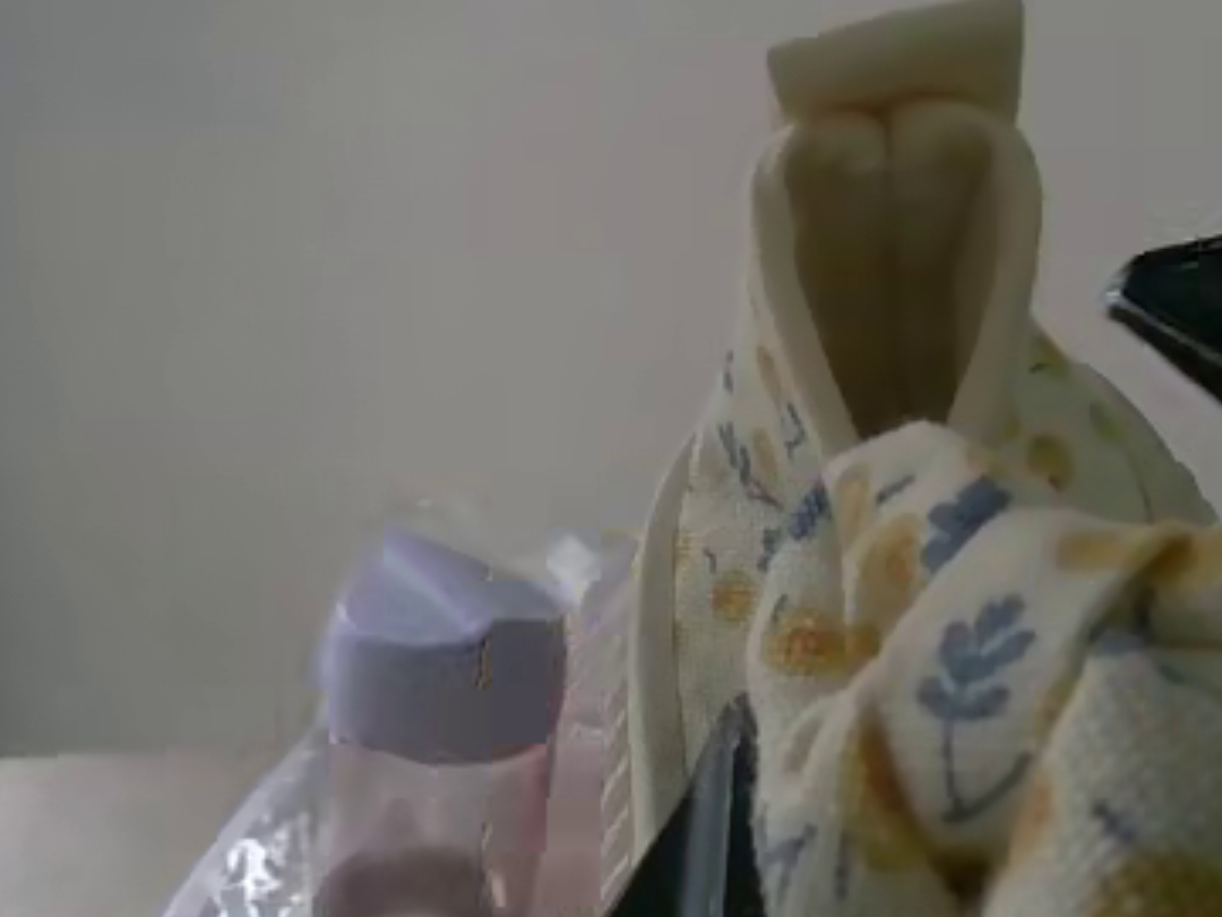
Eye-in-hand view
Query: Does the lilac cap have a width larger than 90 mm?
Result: no
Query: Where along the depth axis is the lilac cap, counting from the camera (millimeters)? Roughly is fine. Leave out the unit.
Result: 290
